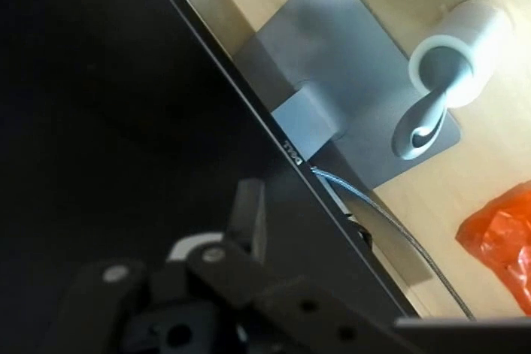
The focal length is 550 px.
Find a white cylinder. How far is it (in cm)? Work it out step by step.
Pixel: (471, 31)
Opposite edges: (431, 31), (492, 72)
Apparent size = √((492 − 431)² + (72 − 31)²) = 73 px
True size ≈ 6.3 cm
Depth = focal length × true size ÷ apparent size = 550 × 6.3 ÷ 73 = 47.5 cm
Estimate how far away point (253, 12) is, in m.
0.67
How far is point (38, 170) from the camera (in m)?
0.36
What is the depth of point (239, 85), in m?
0.50
